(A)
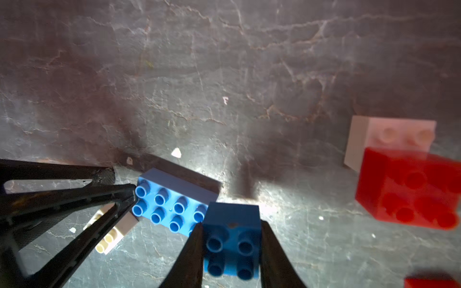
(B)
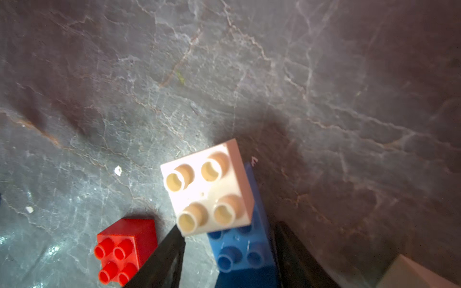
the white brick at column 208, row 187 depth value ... 6.5 cm
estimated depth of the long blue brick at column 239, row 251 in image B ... 7.9 cm
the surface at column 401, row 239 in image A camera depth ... 11.9 cm
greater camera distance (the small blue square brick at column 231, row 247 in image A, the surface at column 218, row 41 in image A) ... the surface at column 218, row 41 in image A
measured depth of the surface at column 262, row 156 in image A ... 12.6 cm
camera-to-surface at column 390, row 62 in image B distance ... 7.9 cm
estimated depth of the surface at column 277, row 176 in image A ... 12.7 cm
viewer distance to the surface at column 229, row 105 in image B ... 9.9 cm
